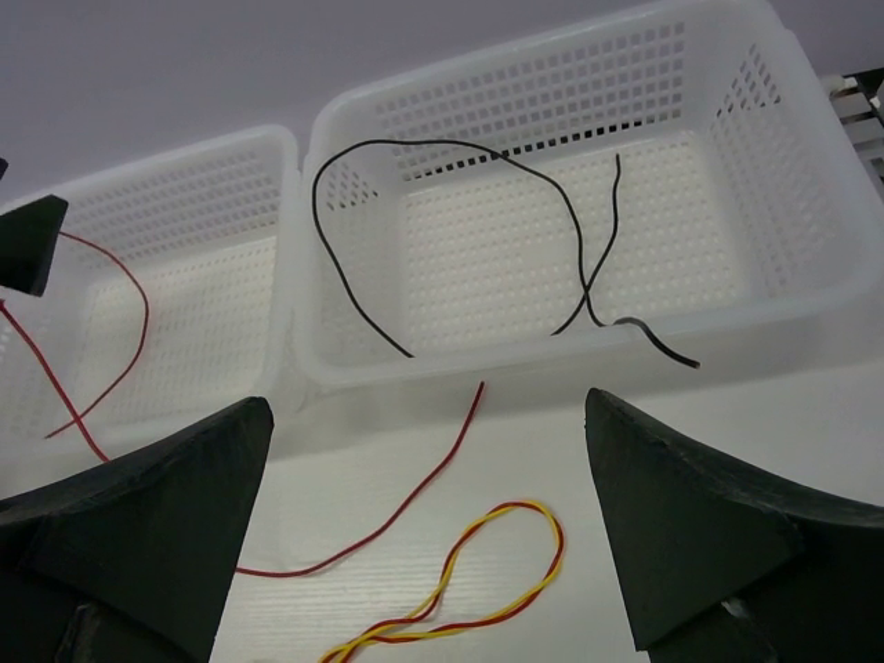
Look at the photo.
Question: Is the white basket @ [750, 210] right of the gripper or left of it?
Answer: Right.

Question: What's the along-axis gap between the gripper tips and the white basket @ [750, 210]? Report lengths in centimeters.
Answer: Roughly 23.7 cm.

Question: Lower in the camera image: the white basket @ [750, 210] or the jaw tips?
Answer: The jaw tips.

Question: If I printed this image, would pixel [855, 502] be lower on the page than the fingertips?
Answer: Yes.

